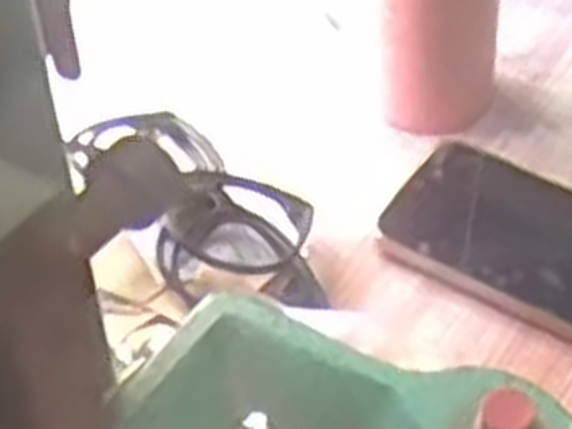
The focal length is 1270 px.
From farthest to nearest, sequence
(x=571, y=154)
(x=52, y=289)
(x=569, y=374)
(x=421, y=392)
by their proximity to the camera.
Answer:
1. (x=571, y=154)
2. (x=569, y=374)
3. (x=421, y=392)
4. (x=52, y=289)

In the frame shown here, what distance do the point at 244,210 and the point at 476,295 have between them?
11.1 centimetres

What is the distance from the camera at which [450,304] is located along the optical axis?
0.55 m

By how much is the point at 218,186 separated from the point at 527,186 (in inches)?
5.58

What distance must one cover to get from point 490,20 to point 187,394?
260mm

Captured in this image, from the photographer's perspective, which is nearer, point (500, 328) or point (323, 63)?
point (500, 328)

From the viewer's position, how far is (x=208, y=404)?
44.6 centimetres

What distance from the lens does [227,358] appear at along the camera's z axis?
455mm

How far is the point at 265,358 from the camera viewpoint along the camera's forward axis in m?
0.45

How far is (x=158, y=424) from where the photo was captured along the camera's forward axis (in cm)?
43.7

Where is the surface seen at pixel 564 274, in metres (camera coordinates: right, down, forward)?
(0.121, 0.027, 0.544)

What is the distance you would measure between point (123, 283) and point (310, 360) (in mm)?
129

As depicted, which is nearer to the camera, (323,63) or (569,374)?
(569,374)

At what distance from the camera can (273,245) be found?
56.7 centimetres

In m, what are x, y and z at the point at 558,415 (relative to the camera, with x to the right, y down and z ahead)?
(0.092, 0.068, 0.422)

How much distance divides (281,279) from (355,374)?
12.7 centimetres

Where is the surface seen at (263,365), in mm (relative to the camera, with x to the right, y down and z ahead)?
(-8, 53, 453)

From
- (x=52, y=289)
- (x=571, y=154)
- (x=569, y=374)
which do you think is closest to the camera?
(x=52, y=289)

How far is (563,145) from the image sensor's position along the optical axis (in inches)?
24.87

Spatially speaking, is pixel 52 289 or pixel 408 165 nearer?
pixel 52 289

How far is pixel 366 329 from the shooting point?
1.702ft

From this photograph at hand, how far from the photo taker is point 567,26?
69.5 centimetres

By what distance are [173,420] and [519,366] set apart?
166 millimetres
